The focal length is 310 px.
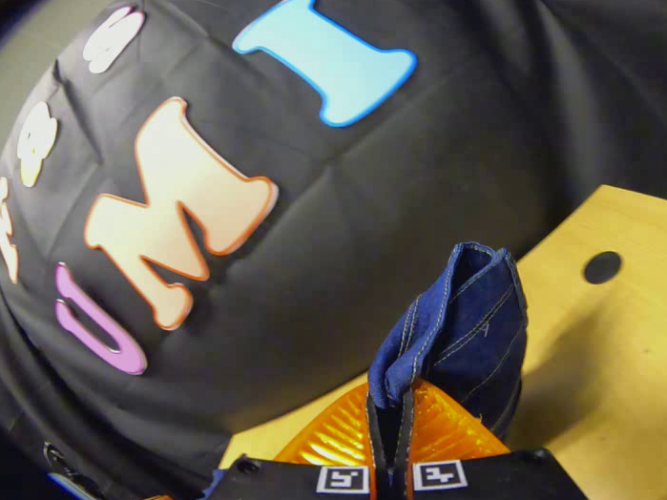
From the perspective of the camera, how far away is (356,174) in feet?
1.344

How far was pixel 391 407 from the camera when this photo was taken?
10.5cm

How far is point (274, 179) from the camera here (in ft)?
1.395

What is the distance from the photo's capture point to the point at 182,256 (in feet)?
1.522

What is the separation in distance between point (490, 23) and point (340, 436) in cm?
60.7

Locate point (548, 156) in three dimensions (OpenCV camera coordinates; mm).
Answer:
(338, -173, 384)

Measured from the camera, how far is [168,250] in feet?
1.522

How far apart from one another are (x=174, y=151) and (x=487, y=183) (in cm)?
49.7

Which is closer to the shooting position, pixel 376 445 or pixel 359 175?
pixel 376 445

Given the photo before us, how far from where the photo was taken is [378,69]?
366 mm

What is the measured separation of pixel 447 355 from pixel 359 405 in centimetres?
4.6

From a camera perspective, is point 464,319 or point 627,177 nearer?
point 464,319

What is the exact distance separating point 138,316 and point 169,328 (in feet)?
0.252

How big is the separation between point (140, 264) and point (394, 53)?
0.568m

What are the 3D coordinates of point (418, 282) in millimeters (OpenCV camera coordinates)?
(127, 57, 448)

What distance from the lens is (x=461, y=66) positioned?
1.155 ft

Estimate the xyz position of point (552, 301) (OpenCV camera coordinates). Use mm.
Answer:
(274, 77, 314)

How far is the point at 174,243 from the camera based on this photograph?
46.1cm

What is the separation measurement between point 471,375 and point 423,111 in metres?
0.389

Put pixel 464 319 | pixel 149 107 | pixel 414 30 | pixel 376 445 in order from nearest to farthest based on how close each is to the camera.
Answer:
pixel 376 445 < pixel 464 319 < pixel 414 30 < pixel 149 107

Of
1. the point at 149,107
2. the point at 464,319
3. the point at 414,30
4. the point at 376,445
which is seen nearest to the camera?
the point at 376,445

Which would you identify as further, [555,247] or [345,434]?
[555,247]

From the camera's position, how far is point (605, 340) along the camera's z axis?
20.6 cm
